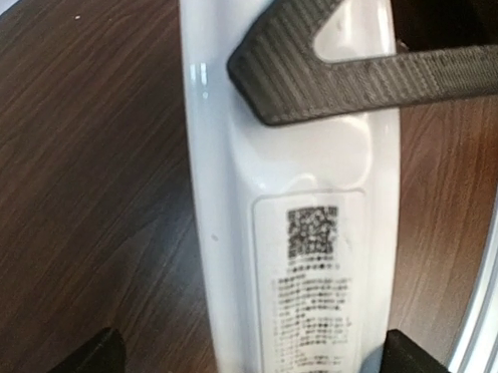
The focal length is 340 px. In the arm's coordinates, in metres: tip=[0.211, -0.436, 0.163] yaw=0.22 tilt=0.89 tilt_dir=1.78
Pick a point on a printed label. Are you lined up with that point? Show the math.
Printed label: pixel (314, 307)
Where the gripper would land if it went straight down: (251, 351)
Error right in the picture ~ 0.014 m
Error up in the picture ~ 0.011 m
Picture right, in the arm's axes = (cos(yaw), sin(yaw)) = (cos(0.22), sin(0.22)) = (0.976, 0.218)
Picture up, in the arm's axes = (-sin(yaw), cos(yaw)) = (-0.218, 0.976)
Move = error right * picture right + error up * picture up = 0.014 * (0.976, 0.218) + 0.011 * (-0.218, 0.976) = (0.011, 0.014) m
Target = tip + move = (0.211, -0.436) + (0.011, 0.014) = (0.222, -0.422) m
Distance to move = sqrt(0.011**2 + 0.014**2) = 0.018 m
Lined up (within 0.02 m)? 0.018 < 0.02, so yes
